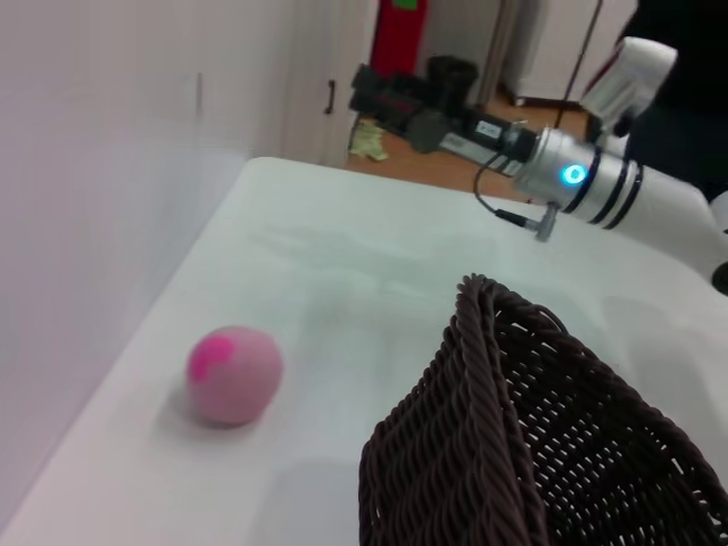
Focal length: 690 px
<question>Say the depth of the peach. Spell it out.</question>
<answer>Seventeen inches</answer>
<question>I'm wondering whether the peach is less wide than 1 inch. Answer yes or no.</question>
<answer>No</answer>
